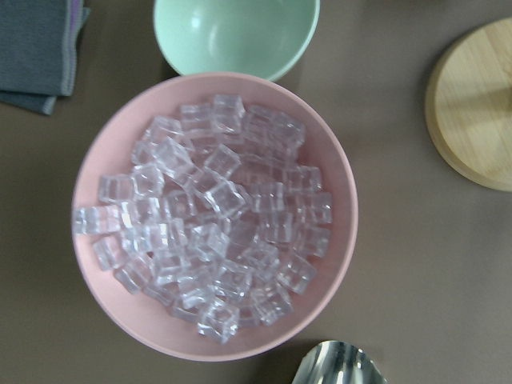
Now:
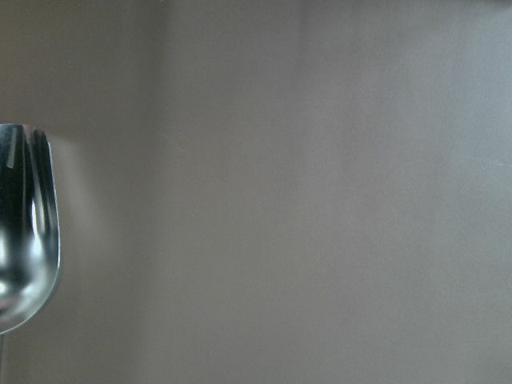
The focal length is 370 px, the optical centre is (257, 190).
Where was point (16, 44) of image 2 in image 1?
[359, 280]
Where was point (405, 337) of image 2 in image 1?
out of view
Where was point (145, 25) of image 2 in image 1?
[472, 279]
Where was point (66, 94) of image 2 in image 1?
[394, 327]
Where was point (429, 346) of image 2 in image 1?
out of view
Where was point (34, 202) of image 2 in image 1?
out of view
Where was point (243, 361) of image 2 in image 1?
out of view
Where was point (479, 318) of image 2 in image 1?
out of view
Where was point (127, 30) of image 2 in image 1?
[456, 281]
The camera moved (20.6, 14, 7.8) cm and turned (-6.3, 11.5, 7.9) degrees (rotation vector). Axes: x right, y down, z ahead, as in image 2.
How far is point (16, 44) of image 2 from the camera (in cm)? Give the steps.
Same point in image 1: (359, 280)
Lens distortion: small
Without the rotation = (359, 280) rotated by (6.3, -11.5, -7.9) degrees = (289, 226)
Disparity in x = 289 - 16 = 273 px
Pixels from centre = 289 - 257 = 32 px
Depth = (focal length * move right - pixels from centre * move ahead) / disparity = (370 * 20.6 - 32 * 7.8) / 273 = (7622 - 249.6) / 273 = 7372.4 / 273 = 27.0 cm
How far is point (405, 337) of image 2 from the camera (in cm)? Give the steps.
Same point in image 1: out of view, so can't triangulate
Estimated depth ~ 30.8 cm
